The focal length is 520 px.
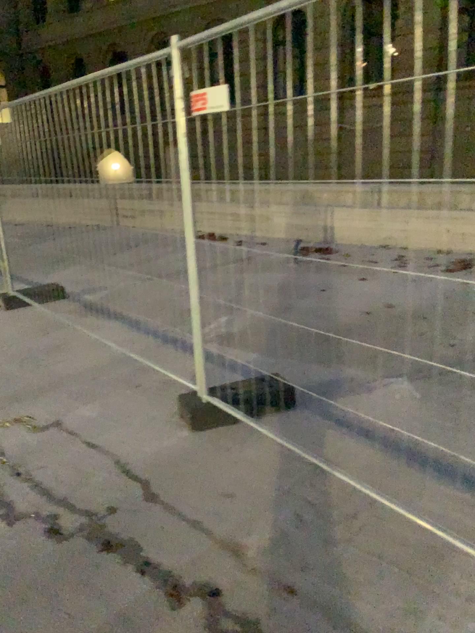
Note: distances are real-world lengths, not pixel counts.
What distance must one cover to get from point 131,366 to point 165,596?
2.14 metres

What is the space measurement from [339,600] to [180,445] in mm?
1229

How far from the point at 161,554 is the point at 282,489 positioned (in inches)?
24.1

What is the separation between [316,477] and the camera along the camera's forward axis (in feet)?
7.87

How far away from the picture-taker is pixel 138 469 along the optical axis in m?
2.55

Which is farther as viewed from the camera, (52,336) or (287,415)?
(52,336)

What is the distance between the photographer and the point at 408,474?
236 centimetres

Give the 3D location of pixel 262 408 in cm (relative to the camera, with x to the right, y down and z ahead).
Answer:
(13, 51, 267)

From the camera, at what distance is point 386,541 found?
1983 mm

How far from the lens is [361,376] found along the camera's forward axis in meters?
3.44

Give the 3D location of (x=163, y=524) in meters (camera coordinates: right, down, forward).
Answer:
(-0.30, 0.89, 2.16)

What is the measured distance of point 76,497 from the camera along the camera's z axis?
2361 mm

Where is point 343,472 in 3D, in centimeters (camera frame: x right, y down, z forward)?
(49, 75, 240)

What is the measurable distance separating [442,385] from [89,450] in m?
2.13

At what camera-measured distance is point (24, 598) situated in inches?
72.0

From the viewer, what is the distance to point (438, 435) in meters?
2.69

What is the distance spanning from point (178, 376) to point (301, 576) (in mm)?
1866

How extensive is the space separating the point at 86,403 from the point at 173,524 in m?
1.35

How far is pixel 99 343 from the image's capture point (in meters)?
4.28
